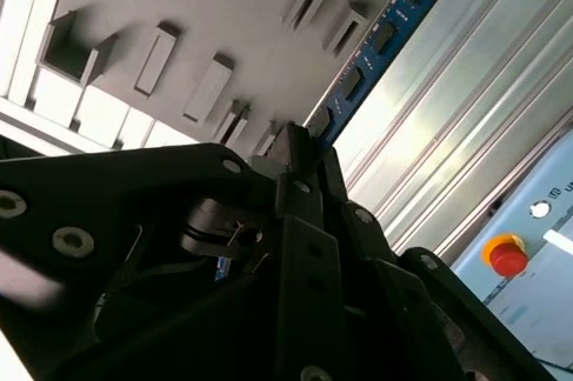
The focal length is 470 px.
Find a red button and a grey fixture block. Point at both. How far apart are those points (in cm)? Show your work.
Red button: pixel (510, 260), depth ≈ 39.3 cm
Grey fixture block: pixel (161, 45), depth ≈ 34.7 cm
Difference in the image plane ≈ 33.0 cm
Depth difference = 39.3 − 34.7 = 4.6 cm
Distance = √(difference in the image plane² + depth difference²) = √(33.0² + 4.6²) = 33.3 cm
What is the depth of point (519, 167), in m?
0.409
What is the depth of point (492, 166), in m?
0.409
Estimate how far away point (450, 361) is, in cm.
8.2
